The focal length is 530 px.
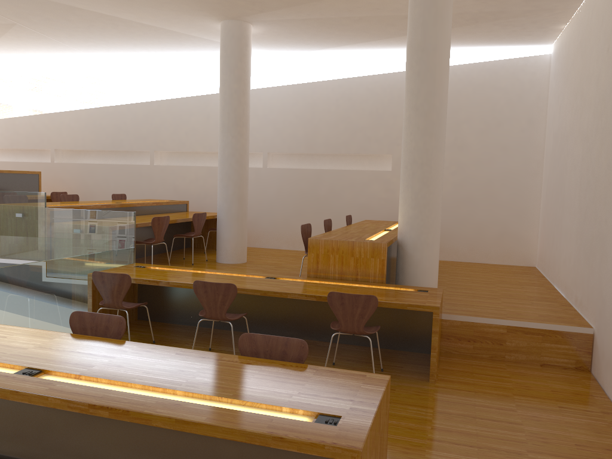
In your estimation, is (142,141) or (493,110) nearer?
(493,110)

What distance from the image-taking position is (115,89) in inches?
390

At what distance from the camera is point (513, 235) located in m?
8.02

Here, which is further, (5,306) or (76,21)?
(76,21)

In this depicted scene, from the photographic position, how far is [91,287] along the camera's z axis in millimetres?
4926

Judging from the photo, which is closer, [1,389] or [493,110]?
[1,389]

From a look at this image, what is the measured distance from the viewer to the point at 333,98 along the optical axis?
8.64 metres

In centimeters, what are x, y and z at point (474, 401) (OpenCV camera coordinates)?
(119, 122, 376)

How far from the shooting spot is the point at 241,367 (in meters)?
2.57

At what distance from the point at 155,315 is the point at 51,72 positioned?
22.9ft

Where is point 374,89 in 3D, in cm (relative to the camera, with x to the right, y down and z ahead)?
(109, -223, 844)

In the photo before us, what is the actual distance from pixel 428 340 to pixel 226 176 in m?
3.68

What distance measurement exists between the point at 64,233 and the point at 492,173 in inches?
235

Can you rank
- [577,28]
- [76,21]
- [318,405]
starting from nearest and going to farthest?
1. [318,405]
2. [577,28]
3. [76,21]

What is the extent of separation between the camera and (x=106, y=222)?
570 cm

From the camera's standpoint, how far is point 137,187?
979 centimetres

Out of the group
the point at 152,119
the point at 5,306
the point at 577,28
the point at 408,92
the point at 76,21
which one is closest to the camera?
the point at 5,306

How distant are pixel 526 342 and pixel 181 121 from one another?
6.99 meters

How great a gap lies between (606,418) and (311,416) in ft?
8.32

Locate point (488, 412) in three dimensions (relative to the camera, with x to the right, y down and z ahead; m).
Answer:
(1.24, 1.24, 3.59)

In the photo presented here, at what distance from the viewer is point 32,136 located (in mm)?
10372

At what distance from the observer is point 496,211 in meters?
8.05

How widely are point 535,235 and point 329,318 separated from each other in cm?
437
